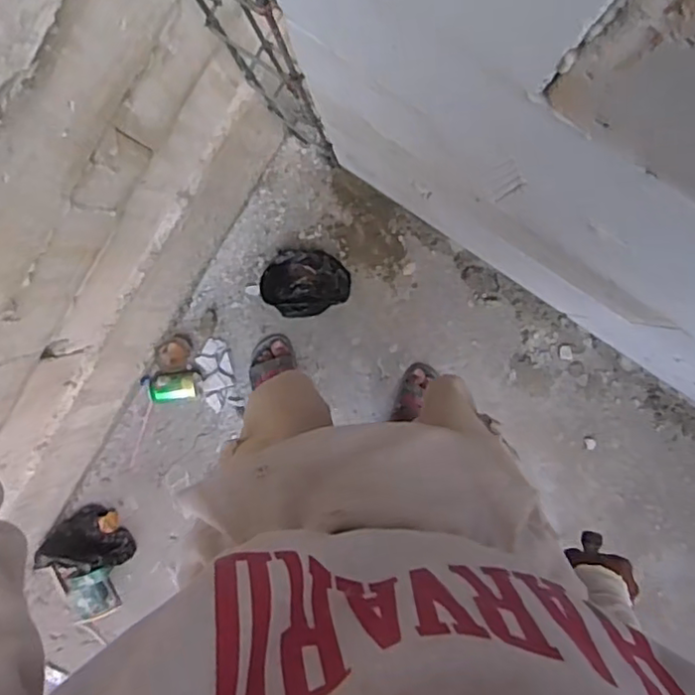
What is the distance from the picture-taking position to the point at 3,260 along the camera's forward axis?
779 millimetres

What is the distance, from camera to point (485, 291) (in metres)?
1.51

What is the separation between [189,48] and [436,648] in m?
0.89

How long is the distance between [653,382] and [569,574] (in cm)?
107.9

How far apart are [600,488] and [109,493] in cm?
120.5

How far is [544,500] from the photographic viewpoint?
1578 mm

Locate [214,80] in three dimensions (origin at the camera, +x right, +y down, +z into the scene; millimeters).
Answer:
(-226, -455, 1099)

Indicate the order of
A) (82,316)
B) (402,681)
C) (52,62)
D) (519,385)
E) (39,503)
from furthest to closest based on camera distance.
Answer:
(519,385)
(39,503)
(82,316)
(52,62)
(402,681)

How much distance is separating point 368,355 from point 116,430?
0.64 metres

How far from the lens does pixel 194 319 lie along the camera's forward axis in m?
1.54

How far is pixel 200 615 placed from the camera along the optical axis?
0.30 m

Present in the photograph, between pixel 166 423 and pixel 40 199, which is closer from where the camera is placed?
pixel 40 199

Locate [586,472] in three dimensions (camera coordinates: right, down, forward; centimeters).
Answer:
(58.3, 30.4, 156.9)

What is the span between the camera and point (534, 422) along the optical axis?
5.082 feet

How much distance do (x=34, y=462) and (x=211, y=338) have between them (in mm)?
470

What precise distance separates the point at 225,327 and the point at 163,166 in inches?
20.63

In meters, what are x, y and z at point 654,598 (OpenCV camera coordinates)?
(0.763, 0.623, 1.596)

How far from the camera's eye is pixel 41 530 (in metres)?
1.48

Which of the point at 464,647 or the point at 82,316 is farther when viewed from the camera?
the point at 82,316

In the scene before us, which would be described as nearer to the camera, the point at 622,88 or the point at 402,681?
the point at 402,681

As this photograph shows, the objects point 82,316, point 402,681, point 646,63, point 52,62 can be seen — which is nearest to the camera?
point 402,681

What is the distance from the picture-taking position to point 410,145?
82.7 cm

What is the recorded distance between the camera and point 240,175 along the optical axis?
137.6 cm
